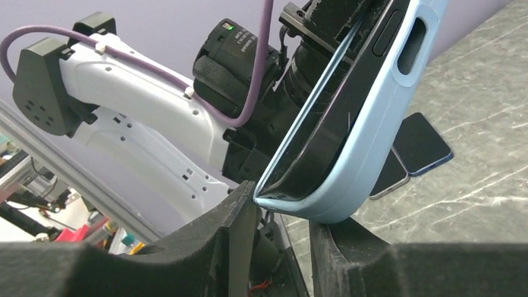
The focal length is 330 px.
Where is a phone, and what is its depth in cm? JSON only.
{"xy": [421, 147], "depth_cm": 52.7}
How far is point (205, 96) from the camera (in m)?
0.28
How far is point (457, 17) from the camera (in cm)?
75.9
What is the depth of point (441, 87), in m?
0.63
